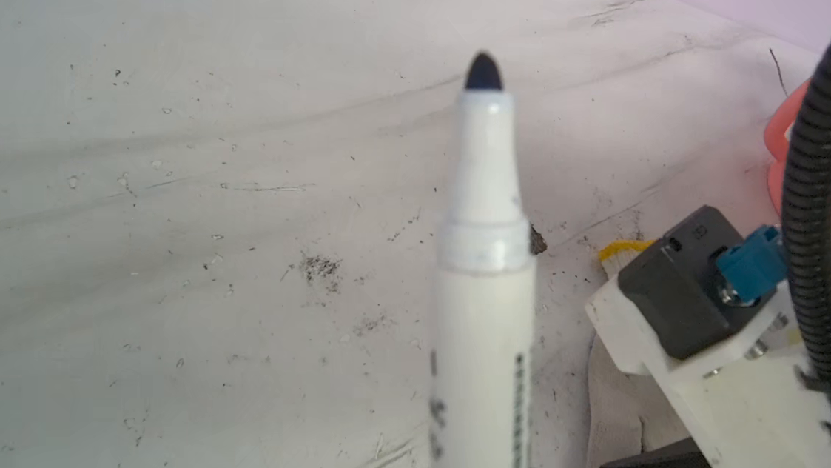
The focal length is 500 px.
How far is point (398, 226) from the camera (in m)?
0.278
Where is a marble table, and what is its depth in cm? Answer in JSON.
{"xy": [93, 243], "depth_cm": 22.0}
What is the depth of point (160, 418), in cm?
20.2
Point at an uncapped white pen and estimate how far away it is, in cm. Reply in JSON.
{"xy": [483, 321], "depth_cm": 5.8}
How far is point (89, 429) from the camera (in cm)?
19.3
